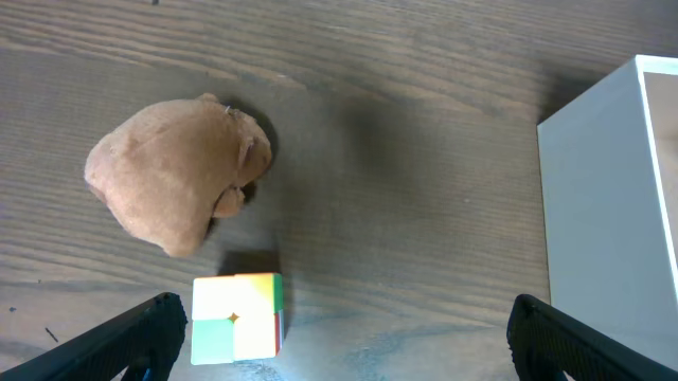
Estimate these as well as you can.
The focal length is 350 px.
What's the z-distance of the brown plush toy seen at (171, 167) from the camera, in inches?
Roughly 7.7 inches from the viewpoint.
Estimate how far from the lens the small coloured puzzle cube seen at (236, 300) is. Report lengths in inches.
The depth is 8.2 inches.
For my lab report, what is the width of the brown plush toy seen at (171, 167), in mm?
It's about 98 millimetres across.
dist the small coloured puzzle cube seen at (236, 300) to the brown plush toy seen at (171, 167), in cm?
About 8.7 centimetres.
